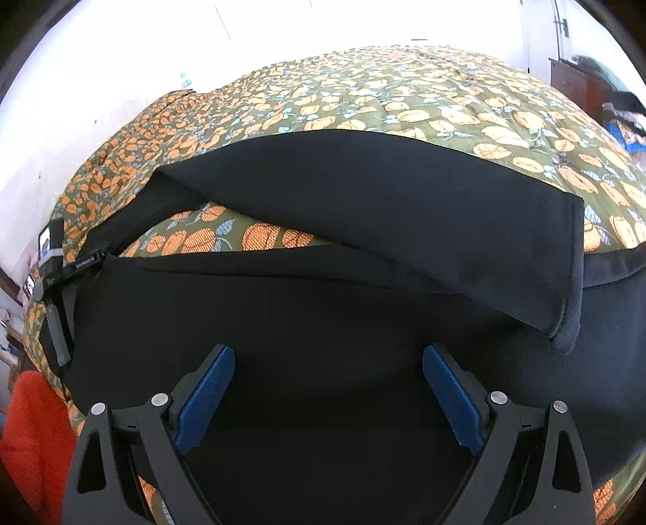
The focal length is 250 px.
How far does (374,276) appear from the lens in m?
0.14

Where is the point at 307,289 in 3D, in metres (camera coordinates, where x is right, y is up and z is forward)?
(-0.012, -0.008, 0.146)

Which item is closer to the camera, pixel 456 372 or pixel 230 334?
pixel 456 372

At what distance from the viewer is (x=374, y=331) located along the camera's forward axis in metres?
0.12

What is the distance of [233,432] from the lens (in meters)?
0.10

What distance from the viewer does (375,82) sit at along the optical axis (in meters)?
0.39

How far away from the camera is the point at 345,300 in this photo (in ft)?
0.45

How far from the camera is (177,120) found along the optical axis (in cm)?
91.5

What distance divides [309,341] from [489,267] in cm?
10.7

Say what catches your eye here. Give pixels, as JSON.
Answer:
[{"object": "pants", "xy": [363, 210]}, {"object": "dark wooden cabinet", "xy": [573, 81]}]

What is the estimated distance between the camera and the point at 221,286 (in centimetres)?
16.2

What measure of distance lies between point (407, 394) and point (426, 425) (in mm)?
18

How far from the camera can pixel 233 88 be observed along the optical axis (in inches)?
40.06

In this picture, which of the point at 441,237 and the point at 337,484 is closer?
the point at 337,484

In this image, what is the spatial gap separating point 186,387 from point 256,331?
2.51 inches

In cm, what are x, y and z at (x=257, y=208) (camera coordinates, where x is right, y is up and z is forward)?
(-5.6, 5.4, 19.3)

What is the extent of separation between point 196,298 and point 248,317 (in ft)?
0.17

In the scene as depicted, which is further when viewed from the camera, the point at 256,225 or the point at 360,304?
the point at 256,225
